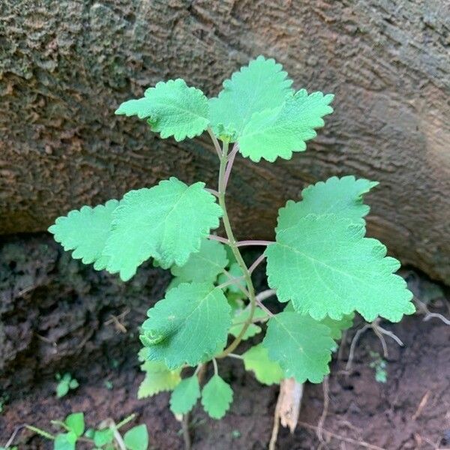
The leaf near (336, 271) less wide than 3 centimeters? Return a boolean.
false
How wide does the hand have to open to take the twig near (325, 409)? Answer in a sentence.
The twig near (325, 409) has a width of 0.5 centimeters.
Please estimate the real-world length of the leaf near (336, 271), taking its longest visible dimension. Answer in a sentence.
Measured along its longest side, the leaf near (336, 271) is about 10.7 centimeters.
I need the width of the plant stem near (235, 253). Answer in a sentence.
The breadth of the plant stem near (235, 253) is about 0.5 centimeters.
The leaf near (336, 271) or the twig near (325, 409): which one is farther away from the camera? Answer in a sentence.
In terms of distance to the camera, between the leaf near (336, 271) and the twig near (325, 409) the larger belongs to the twig.
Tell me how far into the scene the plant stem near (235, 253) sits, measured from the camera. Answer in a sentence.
From the lens, the plant stem near (235, 253) is about 55.9 centimeters away.
